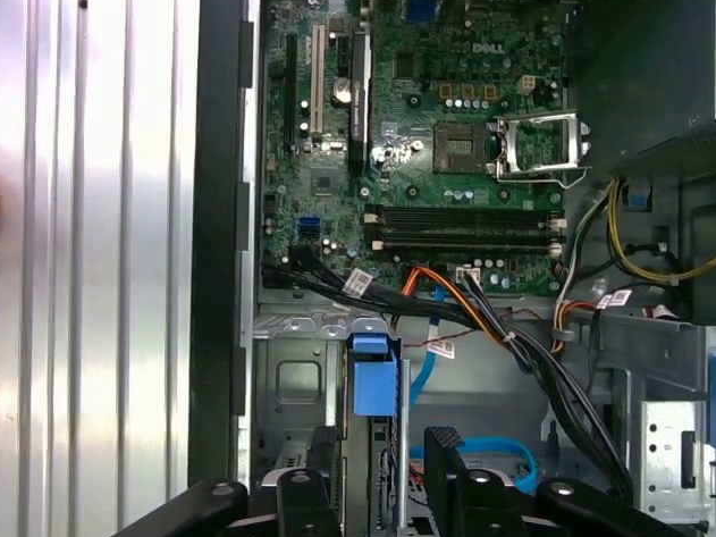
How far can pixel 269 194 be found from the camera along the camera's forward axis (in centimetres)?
35.0

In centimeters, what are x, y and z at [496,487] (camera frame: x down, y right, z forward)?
(5.2, 3.3, 10.6)

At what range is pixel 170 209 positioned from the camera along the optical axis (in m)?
0.375

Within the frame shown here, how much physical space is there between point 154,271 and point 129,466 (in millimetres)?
162

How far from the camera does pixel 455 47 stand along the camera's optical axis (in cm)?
37.0

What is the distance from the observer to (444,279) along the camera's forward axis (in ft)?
1.054

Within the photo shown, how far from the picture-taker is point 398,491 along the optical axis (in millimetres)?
229

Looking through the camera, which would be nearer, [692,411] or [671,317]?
[692,411]

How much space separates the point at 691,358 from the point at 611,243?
0.135 metres

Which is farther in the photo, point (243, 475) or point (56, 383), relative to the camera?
point (56, 383)

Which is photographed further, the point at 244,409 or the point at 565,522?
the point at 244,409

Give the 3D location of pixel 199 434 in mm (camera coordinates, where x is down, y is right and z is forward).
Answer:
(74, -71, 198)

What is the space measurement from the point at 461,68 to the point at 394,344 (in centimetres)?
25.3

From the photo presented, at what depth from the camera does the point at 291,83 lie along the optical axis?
1.177 ft

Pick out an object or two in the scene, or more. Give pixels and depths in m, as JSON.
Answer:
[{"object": "disk", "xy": [372, 387], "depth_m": 0.219}]

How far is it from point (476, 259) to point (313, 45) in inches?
8.31

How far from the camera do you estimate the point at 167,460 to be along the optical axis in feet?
1.203

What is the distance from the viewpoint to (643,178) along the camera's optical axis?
1.174 ft
